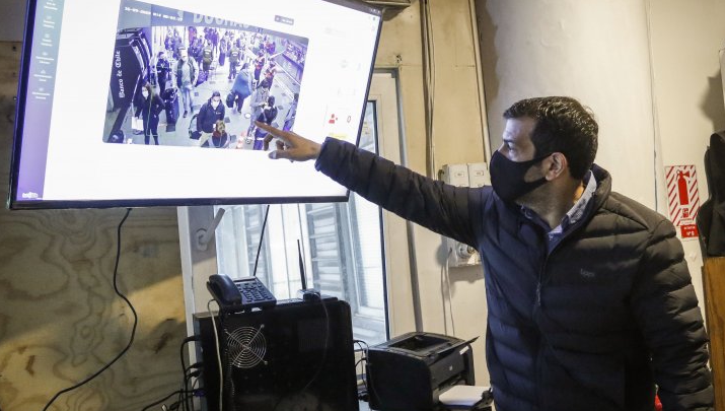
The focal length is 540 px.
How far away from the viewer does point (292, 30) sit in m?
1.66

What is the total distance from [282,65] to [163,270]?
86 cm

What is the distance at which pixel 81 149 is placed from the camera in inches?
53.9

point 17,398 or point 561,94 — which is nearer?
point 17,398

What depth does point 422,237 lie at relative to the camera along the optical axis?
7.60 feet

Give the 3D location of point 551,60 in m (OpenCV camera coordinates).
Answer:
(0.77, -0.59, 2.21)

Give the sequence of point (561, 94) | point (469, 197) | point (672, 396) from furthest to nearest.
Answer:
point (561, 94) > point (469, 197) > point (672, 396)

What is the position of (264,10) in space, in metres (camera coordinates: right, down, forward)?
(-0.28, -0.55, 1.59)

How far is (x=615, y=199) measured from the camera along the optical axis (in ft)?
4.57

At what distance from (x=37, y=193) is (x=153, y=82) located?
0.38 meters

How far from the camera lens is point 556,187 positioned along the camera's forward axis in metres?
1.41

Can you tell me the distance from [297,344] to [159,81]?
0.84m

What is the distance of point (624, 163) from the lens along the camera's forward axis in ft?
7.12

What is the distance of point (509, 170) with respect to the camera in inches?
56.7

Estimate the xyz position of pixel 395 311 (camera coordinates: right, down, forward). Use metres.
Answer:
(0.14, 0.45, 2.29)

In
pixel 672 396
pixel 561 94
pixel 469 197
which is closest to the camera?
pixel 672 396

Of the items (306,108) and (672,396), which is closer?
(672,396)

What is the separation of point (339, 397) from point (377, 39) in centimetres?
118

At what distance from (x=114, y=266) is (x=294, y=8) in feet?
3.50

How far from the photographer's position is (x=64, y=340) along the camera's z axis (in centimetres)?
185

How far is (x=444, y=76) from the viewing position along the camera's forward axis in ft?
7.97

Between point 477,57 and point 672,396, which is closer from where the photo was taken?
point 672,396

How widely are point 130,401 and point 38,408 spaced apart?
27cm
